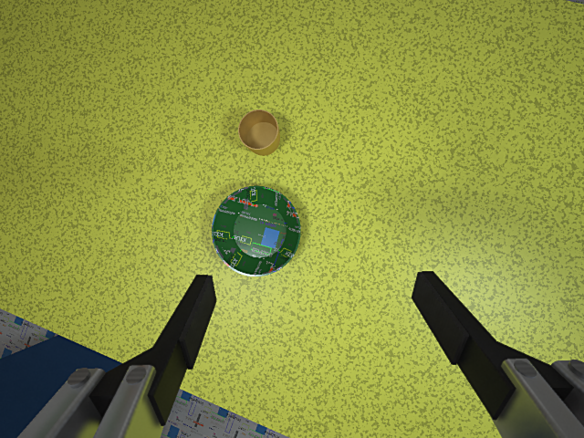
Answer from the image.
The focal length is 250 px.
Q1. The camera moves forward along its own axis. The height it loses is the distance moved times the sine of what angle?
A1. 84°

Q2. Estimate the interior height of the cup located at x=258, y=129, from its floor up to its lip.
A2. 3.7 cm

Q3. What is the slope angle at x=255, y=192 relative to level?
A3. 52°

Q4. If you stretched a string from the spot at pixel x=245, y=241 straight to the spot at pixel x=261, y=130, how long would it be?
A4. 18.9 cm

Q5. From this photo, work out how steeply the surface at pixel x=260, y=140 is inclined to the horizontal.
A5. 0°

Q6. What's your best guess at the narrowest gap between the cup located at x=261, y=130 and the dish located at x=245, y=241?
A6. 5.4 cm

